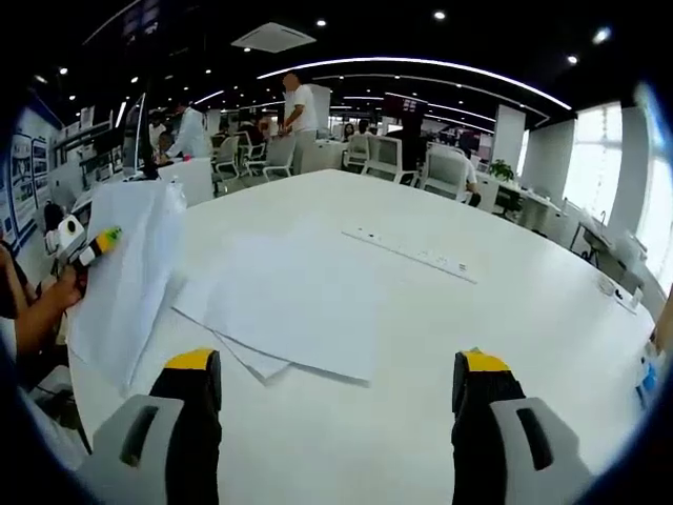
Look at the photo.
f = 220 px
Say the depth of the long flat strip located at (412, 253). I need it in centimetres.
41.8

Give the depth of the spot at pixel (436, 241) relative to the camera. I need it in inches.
18.7

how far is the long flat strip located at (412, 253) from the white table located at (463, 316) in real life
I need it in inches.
6.8

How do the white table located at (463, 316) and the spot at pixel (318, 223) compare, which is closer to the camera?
white table located at (463, 316)

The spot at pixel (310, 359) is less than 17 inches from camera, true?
Yes.

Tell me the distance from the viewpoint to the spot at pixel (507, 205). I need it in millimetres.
2971

